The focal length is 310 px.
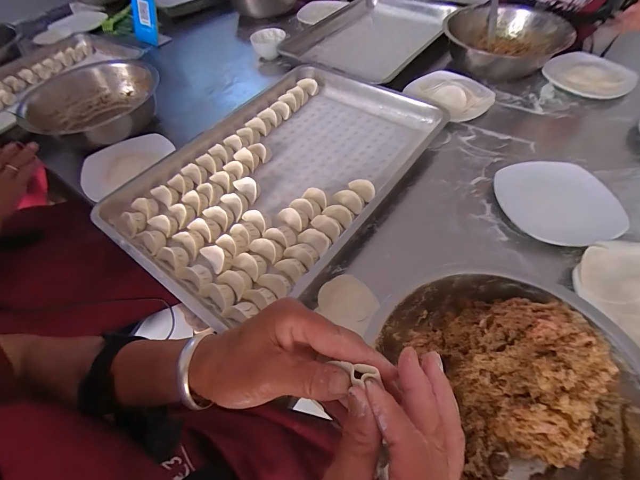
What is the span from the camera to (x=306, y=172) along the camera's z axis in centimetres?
61.6

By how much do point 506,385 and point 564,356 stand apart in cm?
6.8

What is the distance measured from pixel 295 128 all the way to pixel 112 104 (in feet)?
1.677

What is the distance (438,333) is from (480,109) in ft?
1.756

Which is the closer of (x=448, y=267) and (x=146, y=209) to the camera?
(x=448, y=267)

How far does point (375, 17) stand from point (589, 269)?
94.2cm

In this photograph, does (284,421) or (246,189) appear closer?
(284,421)

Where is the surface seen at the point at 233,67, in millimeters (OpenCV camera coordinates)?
(-266, -529, 941)

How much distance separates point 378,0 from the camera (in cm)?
100.1

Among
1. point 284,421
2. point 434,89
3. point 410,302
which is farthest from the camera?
point 434,89

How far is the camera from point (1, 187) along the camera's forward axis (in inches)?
20.90

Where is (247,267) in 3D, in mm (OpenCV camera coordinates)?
(-111, 42, 469)

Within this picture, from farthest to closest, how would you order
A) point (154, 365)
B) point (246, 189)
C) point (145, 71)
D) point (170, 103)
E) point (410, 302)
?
point (170, 103)
point (145, 71)
point (246, 189)
point (410, 302)
point (154, 365)

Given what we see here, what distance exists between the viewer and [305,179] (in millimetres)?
606

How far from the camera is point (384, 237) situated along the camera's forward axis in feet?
1.691

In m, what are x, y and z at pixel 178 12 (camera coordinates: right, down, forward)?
(-0.538, -0.866, 1.166)

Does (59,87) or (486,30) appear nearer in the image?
(59,87)

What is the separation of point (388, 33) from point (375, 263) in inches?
32.86

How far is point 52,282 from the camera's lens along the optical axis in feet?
2.373

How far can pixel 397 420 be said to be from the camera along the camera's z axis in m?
0.170

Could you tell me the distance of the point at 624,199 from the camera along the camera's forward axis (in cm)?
53.0

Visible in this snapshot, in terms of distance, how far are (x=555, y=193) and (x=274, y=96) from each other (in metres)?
0.608

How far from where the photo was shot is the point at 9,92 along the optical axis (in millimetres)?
858
